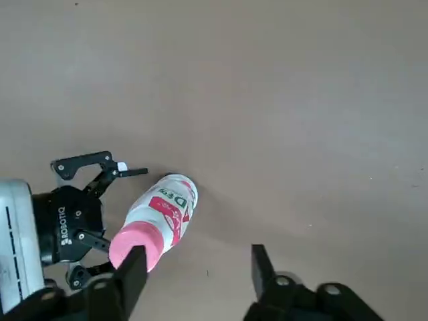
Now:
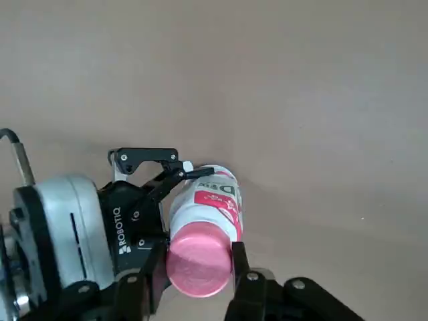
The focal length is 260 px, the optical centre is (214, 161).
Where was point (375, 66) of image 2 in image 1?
[325, 97]
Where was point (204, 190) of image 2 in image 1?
[160, 197]
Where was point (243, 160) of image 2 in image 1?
[209, 170]
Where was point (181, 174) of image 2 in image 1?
moved
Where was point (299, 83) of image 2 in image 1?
[260, 107]
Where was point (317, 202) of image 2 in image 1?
[271, 211]
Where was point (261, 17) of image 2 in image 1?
[230, 49]
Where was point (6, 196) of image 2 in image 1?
out of view
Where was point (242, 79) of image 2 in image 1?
[211, 101]
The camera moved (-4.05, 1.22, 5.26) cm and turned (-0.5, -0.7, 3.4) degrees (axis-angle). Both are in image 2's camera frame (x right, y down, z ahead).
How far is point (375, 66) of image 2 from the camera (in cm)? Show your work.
Same point in image 1: (325, 97)
Lens distortion: small
Corrected for the turn = (325, 97) rotated by (0.5, 0.7, -3.4) degrees = (325, 88)
Shift in x = 325 - 375 = -50 px
Pixels from centre = 325 - 214 = 111 px
Depth = (focal length * move right - pixels from centre * move ahead) / shift = (260 * (-4.05) - 111 * 5.26) / (-50) = (-1053 - 583.86) / (-50) = -1636.86 / (-50) = 32.7 cm
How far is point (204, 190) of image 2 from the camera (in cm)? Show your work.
Same point in image 1: (160, 197)
Lens distortion: small
Corrected for the turn = (160, 197) rotated by (0.5, 0.7, -3.4) degrees = (166, 198)
Shift in x = 166 - 204 = -38 px
Pixels from centre = 166 - 214 = -48 px
Depth = (focal length * move right - pixels from centre * move ahead) / shift = (260 * (-4.05) - (-48) * 5.26) / (-38) = (-1053 - (-252.48)) / (-38) = -800.52 / (-38) = 21.1 cm
